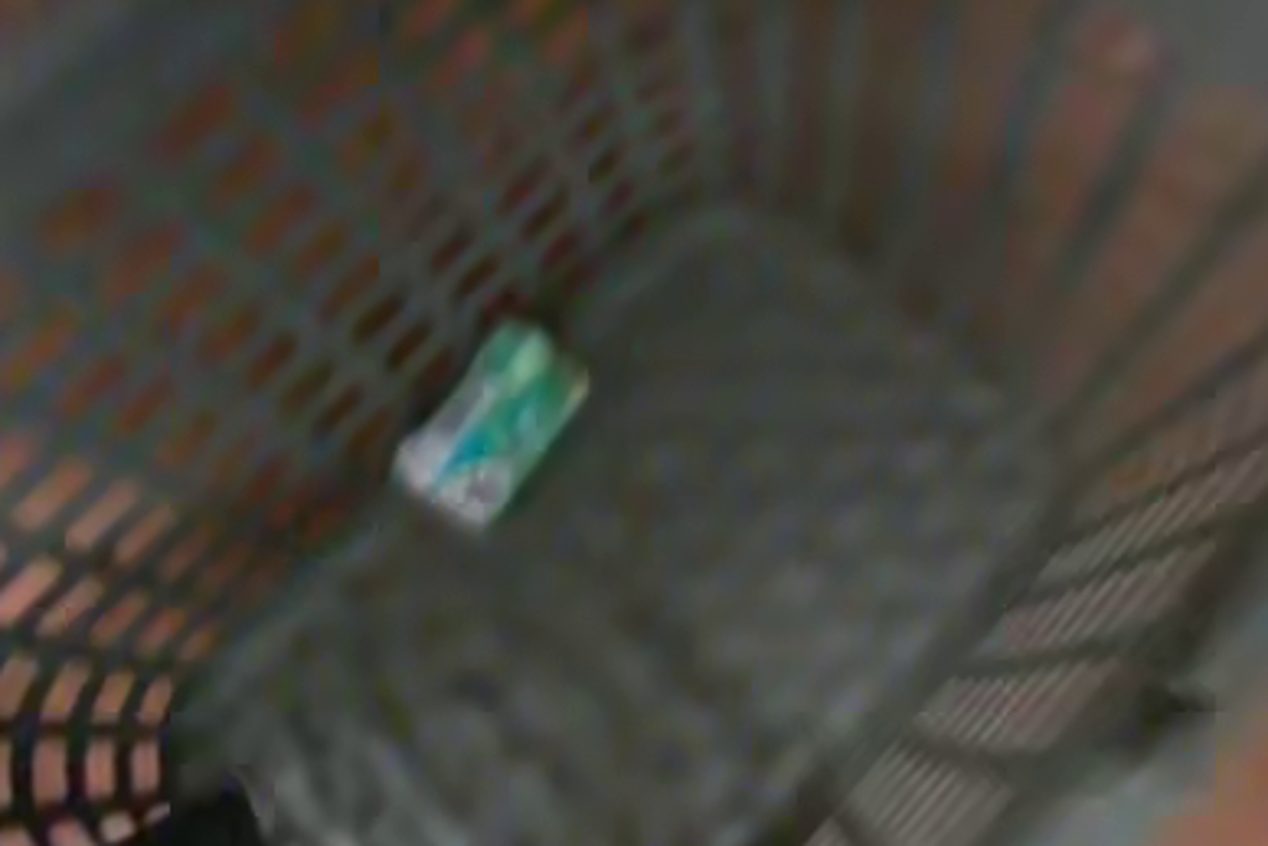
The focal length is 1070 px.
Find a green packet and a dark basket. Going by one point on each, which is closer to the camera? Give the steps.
Green packet: at (465, 458), depth ≈ 41.5 cm
Dark basket: at (1004, 191), depth ≈ 34.9 cm
Comparison: 34.9 < 41.5
Closer to the camera: dark basket
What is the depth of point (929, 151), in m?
0.36
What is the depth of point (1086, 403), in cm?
40.6
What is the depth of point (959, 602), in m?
0.44
